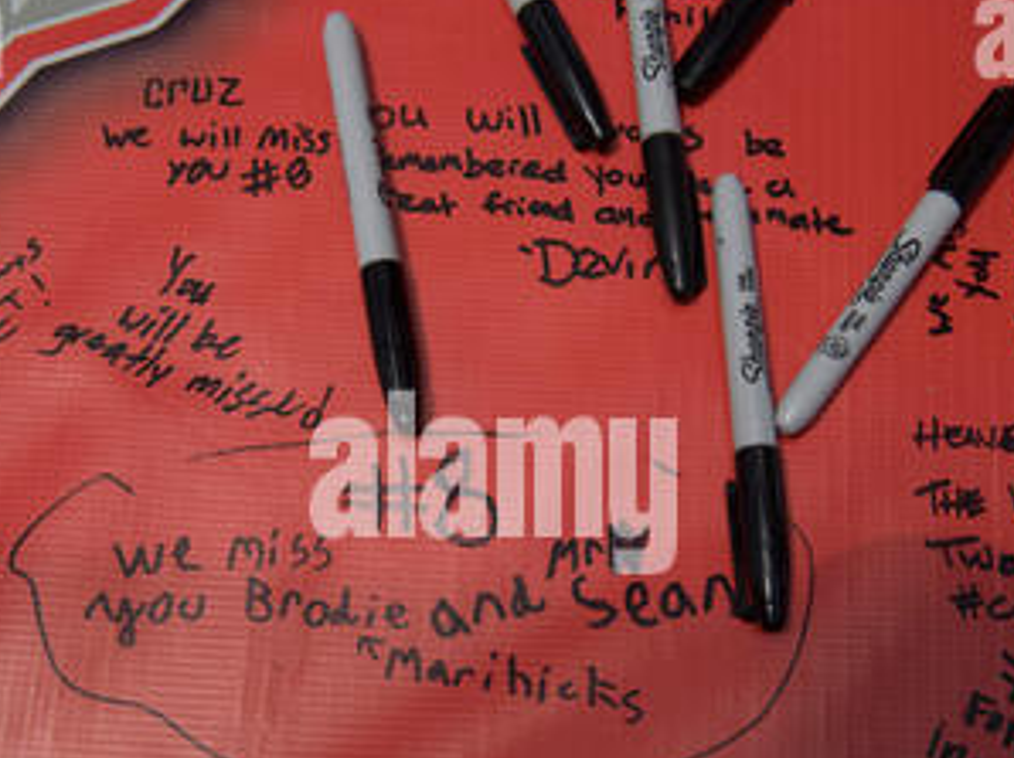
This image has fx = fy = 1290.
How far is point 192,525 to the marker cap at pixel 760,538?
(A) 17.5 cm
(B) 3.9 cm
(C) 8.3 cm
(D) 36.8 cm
A
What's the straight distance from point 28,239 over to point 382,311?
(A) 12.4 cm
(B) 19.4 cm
A
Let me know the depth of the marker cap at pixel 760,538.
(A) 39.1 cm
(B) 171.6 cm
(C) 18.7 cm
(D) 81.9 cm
A
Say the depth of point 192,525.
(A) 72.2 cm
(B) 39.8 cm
B
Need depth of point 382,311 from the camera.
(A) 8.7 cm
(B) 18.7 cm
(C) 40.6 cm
C
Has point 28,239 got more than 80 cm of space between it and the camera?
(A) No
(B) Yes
A
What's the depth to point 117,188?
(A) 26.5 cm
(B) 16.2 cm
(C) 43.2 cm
C
